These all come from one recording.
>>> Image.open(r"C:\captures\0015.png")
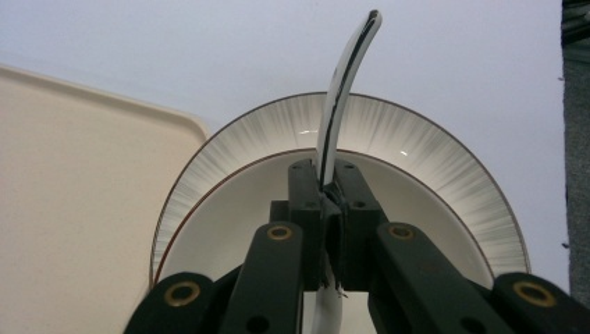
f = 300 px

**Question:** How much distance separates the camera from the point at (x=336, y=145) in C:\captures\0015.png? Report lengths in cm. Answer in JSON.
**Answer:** {"answer_cm": 10.2}

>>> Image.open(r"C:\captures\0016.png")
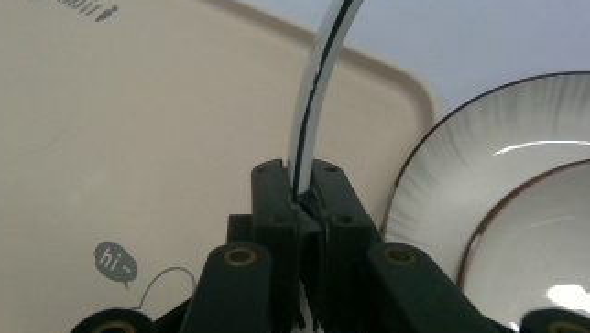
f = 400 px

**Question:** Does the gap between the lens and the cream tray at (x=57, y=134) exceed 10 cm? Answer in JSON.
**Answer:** {"answer": true}

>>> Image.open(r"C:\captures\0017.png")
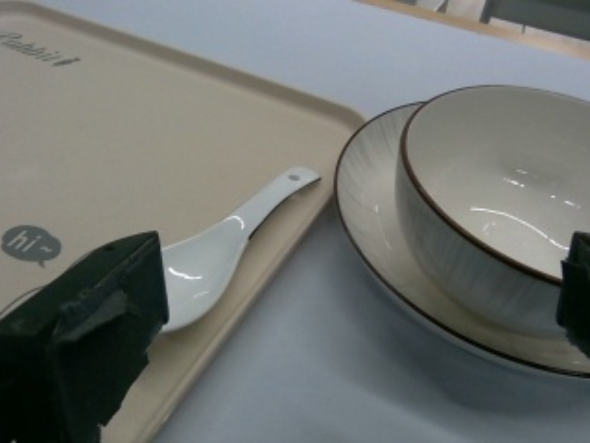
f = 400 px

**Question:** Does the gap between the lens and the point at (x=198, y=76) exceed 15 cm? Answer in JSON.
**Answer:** {"answer": true}

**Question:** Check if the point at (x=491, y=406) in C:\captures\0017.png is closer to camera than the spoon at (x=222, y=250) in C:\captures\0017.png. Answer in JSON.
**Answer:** {"answer": true}

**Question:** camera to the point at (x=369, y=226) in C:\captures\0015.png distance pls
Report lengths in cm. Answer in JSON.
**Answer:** {"answer_cm": 7.8}

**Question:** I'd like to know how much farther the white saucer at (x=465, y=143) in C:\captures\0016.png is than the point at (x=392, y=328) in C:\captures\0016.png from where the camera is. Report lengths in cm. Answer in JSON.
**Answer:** {"answer_cm": 14.1}

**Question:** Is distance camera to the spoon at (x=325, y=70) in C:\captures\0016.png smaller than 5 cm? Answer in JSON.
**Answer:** {"answer": false}

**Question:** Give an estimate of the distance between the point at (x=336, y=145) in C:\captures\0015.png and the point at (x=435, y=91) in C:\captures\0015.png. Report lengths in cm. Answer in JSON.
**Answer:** {"answer_cm": 15.4}

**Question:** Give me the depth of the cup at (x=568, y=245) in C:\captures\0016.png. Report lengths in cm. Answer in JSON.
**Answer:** {"answer_cm": 17.6}

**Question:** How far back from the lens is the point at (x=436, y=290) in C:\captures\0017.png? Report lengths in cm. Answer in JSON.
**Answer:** {"answer_cm": 15.4}

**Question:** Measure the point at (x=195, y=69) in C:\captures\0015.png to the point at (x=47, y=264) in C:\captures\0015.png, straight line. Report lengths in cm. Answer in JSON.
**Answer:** {"answer_cm": 16.7}

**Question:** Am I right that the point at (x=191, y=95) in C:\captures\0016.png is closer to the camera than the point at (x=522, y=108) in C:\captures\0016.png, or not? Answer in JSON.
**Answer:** {"answer": false}

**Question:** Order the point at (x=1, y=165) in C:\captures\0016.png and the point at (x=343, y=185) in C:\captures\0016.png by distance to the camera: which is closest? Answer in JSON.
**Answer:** {"answer": "point at (x=343, y=185) in C:\\captures\\0016.png"}

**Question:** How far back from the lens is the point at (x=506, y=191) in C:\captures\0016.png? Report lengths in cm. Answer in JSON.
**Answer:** {"answer_cm": 20.4}

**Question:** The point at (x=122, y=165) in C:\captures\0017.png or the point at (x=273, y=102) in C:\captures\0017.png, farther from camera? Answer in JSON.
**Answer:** {"answer": "point at (x=273, y=102) in C:\\captures\\0017.png"}

